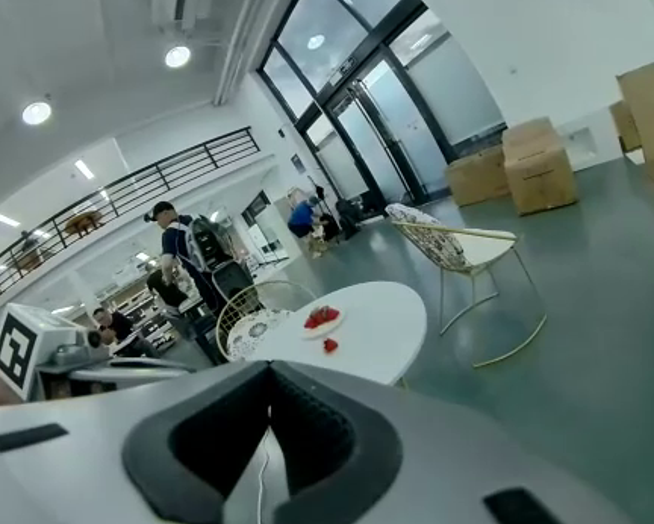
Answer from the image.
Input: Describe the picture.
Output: A tilted view of a bright, high-ceilinged indoor space shows a round white table with small red items on it, chairs, cardboard boxes, several people and a glass entrance.
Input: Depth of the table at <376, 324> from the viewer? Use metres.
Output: 0.53 metres
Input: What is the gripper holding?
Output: The gripper doesn't appear to be holding anything.
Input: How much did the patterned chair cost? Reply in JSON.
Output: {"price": null, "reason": "can't tell from the photo"}
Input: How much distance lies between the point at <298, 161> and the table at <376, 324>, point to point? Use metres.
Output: 4.90 metres
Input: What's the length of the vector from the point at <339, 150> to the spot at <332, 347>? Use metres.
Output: 4.59 metres
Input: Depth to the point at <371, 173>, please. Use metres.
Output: 4.24 metres
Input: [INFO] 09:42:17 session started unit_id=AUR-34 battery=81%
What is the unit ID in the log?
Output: The unit ID is AUR-34.
